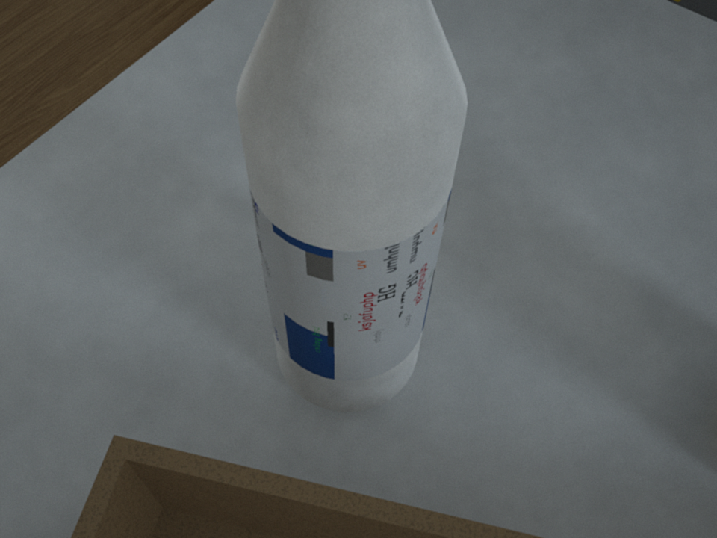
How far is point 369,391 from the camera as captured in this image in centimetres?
36.7

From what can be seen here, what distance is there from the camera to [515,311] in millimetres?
420

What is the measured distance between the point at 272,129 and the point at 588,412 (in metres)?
0.25

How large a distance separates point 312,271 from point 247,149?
53mm

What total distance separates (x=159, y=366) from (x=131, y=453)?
4.11 inches

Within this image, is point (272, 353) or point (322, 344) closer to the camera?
point (322, 344)

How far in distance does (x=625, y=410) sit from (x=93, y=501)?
260 mm

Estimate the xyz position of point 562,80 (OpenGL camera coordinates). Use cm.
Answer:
(13.9, 12.9, -51.6)

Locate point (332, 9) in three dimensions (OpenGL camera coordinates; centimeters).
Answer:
(-0.7, 6.8, -20.0)

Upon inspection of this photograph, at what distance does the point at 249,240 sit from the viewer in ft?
1.45

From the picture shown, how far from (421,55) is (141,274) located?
26.3 cm

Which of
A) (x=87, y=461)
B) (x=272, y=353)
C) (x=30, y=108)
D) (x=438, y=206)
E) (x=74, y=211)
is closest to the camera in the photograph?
(x=438, y=206)

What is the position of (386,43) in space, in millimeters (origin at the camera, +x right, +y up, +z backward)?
(8, 61, -206)

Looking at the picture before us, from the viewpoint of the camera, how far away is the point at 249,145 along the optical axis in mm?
241

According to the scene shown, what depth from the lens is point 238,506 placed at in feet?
1.05

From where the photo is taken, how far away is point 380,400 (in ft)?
1.26

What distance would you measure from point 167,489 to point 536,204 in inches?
10.60

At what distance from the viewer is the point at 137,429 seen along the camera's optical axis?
1.246ft

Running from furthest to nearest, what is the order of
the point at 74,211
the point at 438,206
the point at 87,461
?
the point at 74,211 → the point at 87,461 → the point at 438,206

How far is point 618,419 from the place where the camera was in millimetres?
388

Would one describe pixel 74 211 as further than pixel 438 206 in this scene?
Yes

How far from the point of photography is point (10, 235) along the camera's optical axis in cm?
44.0

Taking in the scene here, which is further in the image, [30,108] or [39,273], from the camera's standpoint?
[30,108]
